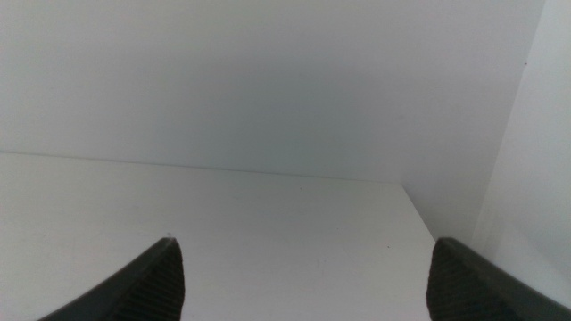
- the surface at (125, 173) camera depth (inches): 23.9
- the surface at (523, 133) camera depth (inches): 23.4
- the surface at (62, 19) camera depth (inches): 22.6
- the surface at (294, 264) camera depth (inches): 17.9
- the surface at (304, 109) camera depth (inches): 24.9
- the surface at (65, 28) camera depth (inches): 22.8
